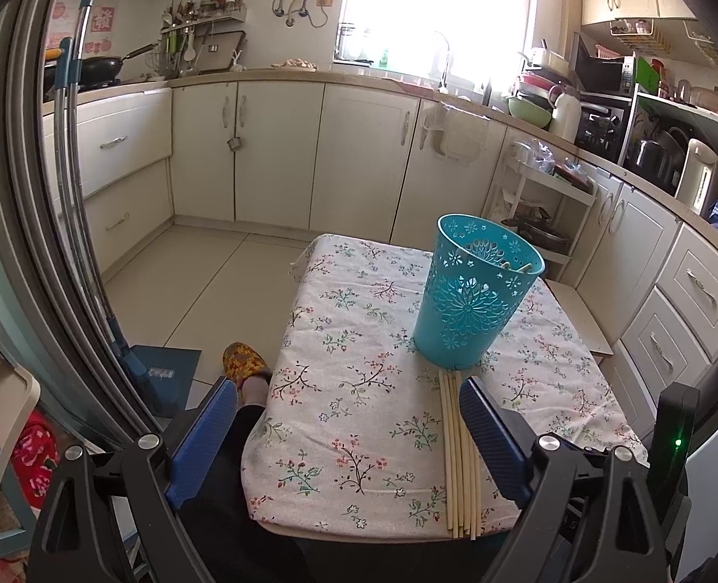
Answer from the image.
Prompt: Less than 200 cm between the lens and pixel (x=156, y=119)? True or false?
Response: True.

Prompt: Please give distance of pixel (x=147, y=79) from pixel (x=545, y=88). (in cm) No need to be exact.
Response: 209 cm.

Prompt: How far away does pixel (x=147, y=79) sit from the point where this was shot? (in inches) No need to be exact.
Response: 42 in.

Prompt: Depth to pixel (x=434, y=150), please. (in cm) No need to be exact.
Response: 108 cm.

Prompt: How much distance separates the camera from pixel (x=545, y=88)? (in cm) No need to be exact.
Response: 96 cm.

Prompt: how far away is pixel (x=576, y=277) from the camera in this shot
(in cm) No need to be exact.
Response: 99 cm.

